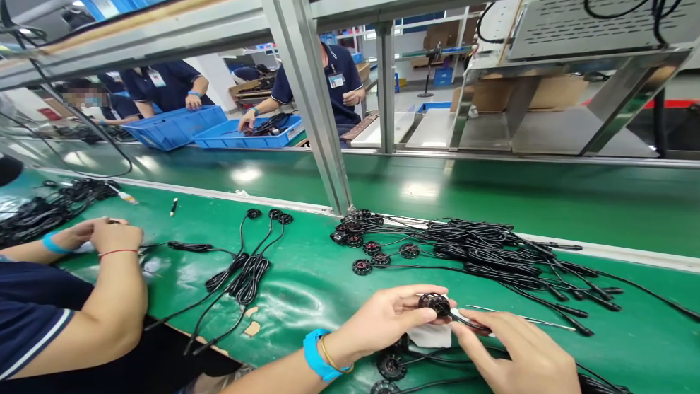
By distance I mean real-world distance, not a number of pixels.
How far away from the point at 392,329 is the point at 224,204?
2.182 feet

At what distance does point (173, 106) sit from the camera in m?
1.54

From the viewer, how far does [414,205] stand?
0.92 meters

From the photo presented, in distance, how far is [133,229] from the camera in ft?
1.64

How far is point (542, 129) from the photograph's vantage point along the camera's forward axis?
912 millimetres

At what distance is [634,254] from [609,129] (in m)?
0.47

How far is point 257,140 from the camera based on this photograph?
107.9 centimetres

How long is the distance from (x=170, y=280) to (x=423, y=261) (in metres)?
0.55

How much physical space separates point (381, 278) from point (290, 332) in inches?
7.49

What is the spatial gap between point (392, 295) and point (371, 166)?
64.8 centimetres

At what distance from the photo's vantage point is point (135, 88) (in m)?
1.50

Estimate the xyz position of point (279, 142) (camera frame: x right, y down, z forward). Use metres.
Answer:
(-0.329, -0.337, 1.054)

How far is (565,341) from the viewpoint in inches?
11.68

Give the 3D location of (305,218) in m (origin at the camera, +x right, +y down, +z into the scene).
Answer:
(-0.120, 0.078, 0.597)

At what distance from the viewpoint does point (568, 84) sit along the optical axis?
39.73 inches

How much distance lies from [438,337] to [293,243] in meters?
0.36

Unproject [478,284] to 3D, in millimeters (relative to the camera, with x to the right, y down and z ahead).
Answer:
(223, 202, 376)

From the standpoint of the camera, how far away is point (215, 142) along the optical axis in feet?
3.88
